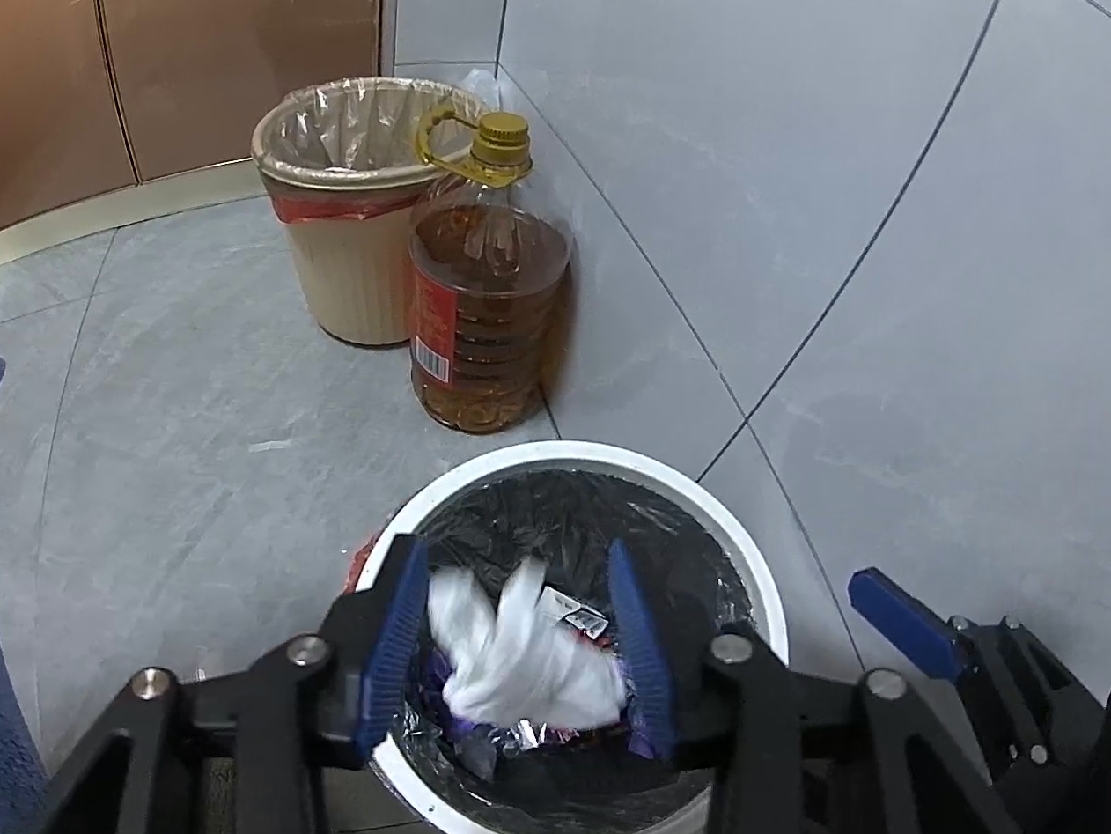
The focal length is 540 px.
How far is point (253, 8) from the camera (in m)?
0.578
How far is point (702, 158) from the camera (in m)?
0.308
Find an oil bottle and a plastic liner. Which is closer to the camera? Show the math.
Oil bottle: at (489, 255), depth ≈ 49.2 cm
Plastic liner: at (333, 151), depth ≈ 60.7 cm
Compare the depths: 49.2 < 60.7
Closer to the camera: oil bottle
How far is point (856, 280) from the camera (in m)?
0.218
